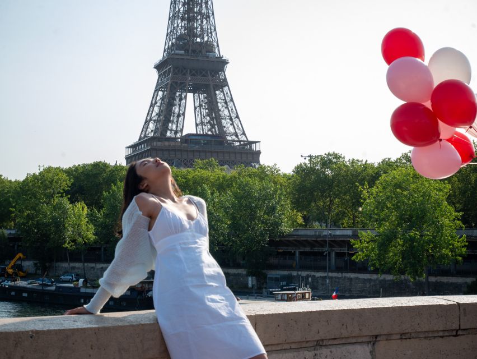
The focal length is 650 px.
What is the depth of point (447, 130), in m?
7.555
